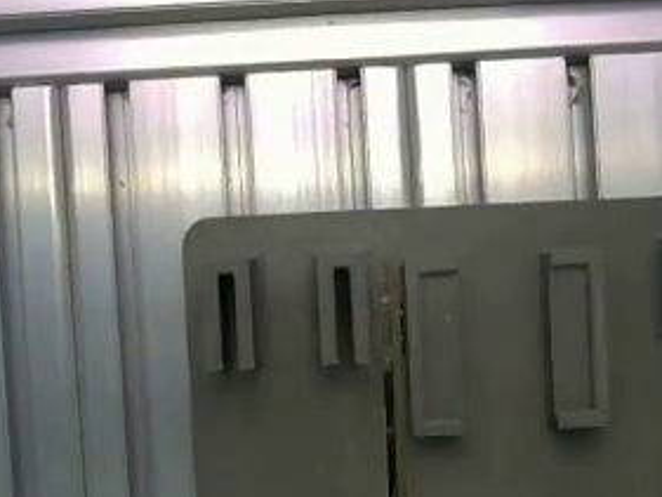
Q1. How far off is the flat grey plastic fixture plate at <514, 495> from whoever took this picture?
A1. 31.0 cm.

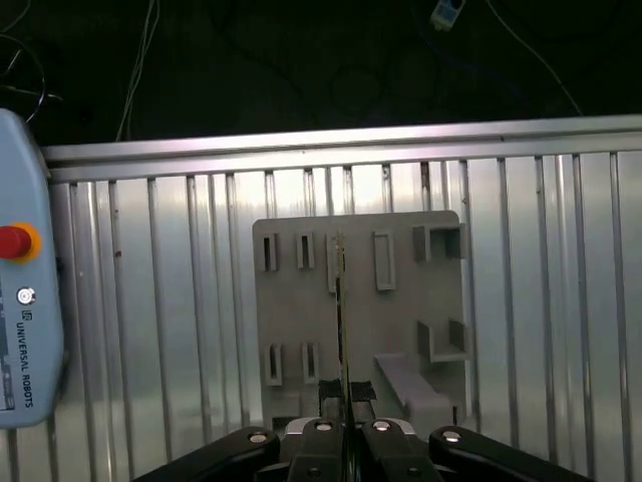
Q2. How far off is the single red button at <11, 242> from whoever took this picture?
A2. 33.9 cm.

